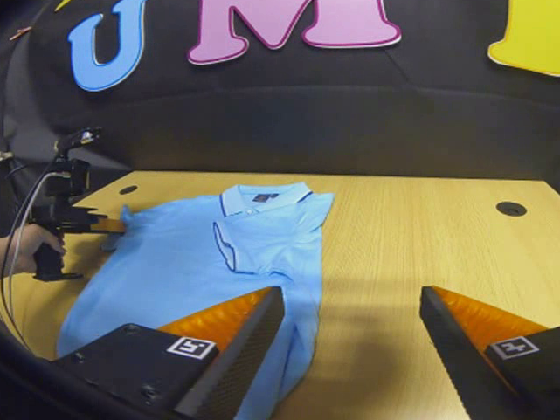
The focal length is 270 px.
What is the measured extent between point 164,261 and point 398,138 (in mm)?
479

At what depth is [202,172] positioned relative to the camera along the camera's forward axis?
2.256 ft

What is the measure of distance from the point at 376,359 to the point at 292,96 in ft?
1.56

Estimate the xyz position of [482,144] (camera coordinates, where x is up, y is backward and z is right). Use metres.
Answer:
(0.146, -0.389, 0.387)

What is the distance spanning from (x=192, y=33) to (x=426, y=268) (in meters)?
0.62

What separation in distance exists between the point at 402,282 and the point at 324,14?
0.46 m

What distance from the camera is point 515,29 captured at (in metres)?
0.18

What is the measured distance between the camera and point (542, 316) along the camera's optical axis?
0.14m

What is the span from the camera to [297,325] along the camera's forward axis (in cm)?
24.0

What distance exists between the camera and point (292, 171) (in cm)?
60.0

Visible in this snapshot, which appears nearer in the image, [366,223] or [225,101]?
[366,223]

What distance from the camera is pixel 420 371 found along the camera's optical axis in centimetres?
16.1

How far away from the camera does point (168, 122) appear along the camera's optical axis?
0.59 metres

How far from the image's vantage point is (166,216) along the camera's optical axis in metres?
0.49

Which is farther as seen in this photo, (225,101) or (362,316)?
(225,101)

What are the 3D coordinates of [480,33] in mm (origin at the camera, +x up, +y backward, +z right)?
(329, -228, 292)

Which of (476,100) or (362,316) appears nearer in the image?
(362,316)
